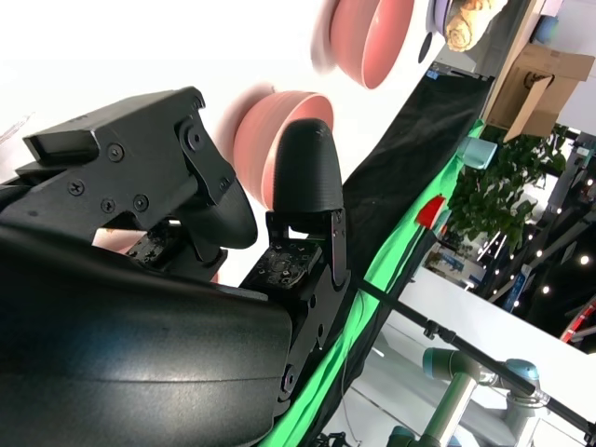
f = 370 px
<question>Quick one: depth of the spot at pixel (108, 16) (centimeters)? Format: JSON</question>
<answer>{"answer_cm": 20.2}</answer>
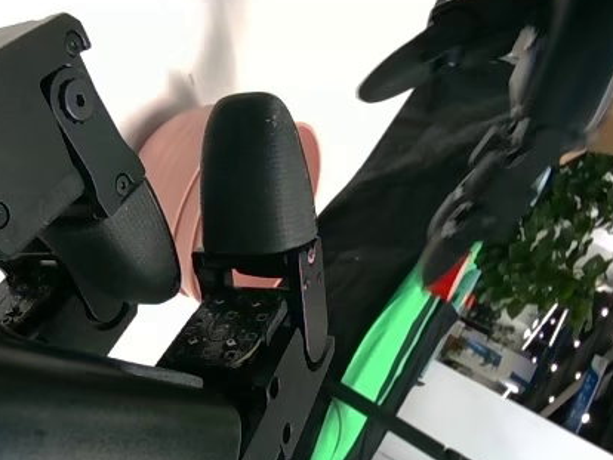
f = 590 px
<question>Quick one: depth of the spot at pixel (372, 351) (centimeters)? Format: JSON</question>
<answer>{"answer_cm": 101.9}</answer>
